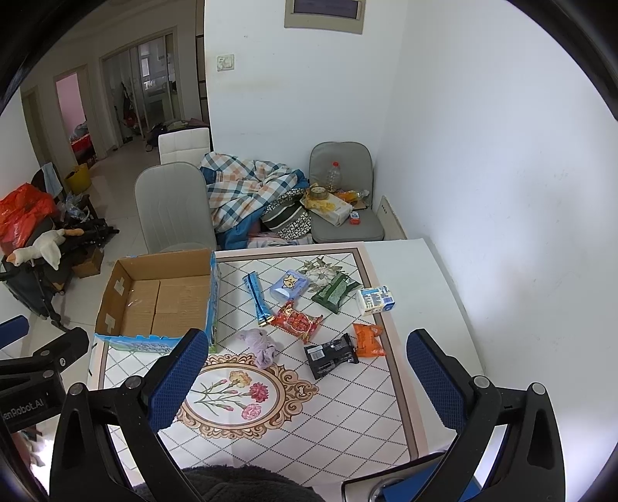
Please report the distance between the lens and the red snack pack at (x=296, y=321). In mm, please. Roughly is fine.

589 mm

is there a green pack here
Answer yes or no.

yes

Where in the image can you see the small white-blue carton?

(x=376, y=300)

